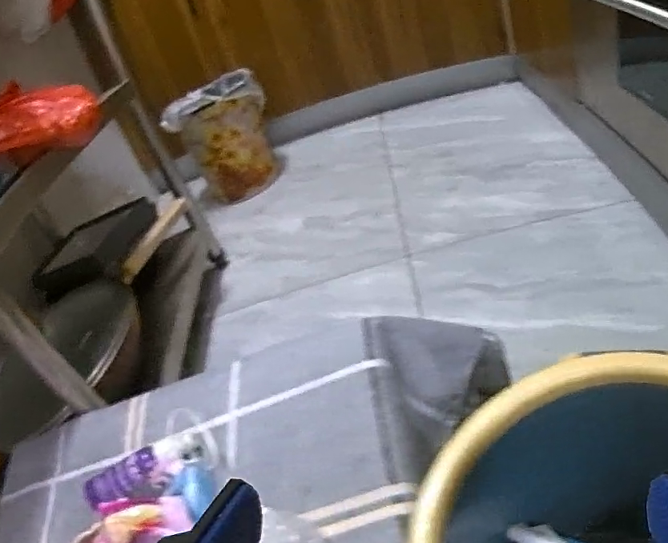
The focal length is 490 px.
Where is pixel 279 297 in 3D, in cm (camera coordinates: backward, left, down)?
(-92.9, 10.2, 4.7)

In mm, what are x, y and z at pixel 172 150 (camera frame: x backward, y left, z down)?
(-1525, 538, -397)

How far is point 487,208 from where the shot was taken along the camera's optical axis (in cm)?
91.9

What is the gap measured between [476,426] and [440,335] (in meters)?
0.182

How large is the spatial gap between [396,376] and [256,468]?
0.139 m

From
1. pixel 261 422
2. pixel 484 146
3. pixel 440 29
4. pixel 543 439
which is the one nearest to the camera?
pixel 543 439

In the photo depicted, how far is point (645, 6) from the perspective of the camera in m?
0.480

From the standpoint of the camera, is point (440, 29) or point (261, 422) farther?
point (440, 29)

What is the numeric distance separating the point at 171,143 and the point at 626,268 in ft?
4.441

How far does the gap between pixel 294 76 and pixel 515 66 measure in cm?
66.0

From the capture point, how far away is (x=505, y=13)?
4.111 ft

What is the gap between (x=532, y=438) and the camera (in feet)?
1.000

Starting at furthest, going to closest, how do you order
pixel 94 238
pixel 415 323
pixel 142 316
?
pixel 94 238 → pixel 142 316 → pixel 415 323

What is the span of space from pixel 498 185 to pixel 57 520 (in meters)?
0.944

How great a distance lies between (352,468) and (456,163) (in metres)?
0.886

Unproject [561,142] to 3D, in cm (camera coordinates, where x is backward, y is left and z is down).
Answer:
(-102.9, -50.6, -31.4)

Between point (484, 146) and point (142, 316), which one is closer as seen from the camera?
point (142, 316)

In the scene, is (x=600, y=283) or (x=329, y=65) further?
(x=329, y=65)

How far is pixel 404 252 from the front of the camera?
2.934ft

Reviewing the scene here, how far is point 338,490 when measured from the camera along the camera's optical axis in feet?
1.070

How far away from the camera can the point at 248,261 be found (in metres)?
1.070

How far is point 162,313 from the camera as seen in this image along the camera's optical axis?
2.703 feet

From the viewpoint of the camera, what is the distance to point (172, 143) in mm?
1508
